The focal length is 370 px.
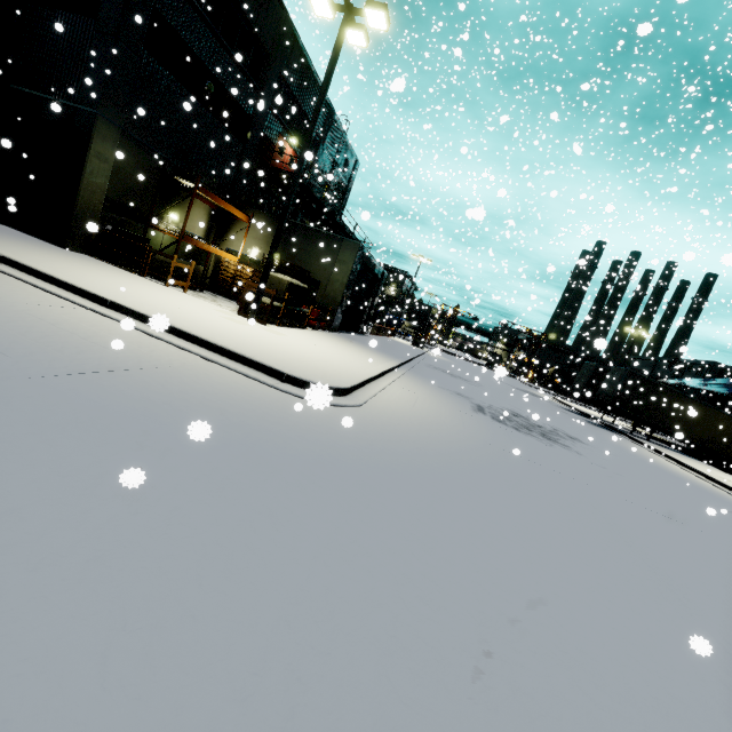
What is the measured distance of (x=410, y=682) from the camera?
2.08m

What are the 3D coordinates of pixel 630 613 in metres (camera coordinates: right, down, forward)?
(2.59, 2.43, 3.59)

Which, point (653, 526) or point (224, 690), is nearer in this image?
point (224, 690)

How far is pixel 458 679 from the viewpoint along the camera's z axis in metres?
2.20

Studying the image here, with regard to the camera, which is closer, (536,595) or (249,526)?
(249,526)

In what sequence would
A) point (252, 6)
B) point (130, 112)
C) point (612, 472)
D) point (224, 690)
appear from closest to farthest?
point (224, 690) → point (612, 472) → point (130, 112) → point (252, 6)

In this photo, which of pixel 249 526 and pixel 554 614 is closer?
pixel 249 526

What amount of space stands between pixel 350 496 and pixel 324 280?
17233 mm

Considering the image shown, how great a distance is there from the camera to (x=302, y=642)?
2.08 metres

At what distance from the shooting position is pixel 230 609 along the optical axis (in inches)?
83.4

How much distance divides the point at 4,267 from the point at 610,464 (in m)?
17.2

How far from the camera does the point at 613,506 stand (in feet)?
23.7

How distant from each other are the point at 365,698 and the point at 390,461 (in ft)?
11.1

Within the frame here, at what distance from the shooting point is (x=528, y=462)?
8.20 m

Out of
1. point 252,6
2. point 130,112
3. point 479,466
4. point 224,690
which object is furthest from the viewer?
point 252,6

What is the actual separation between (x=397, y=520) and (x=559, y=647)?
1.59m

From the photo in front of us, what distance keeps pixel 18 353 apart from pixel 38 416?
173cm

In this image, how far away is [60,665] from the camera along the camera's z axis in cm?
157

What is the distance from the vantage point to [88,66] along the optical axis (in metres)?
12.7

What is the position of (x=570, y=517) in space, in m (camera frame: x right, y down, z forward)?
(3.16, 2.35, 5.67)

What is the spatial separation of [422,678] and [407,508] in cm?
194

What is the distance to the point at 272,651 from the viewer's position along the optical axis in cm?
197

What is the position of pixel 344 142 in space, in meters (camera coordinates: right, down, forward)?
(-1.82, -19.23, 31.47)
